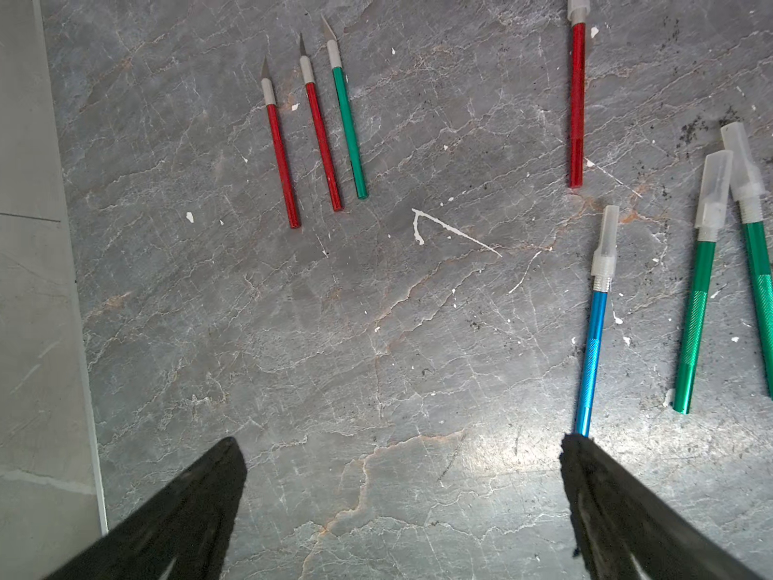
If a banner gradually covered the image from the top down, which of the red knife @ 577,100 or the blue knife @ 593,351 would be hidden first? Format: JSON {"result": "the red knife"}
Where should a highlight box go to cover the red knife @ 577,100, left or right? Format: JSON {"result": "right"}
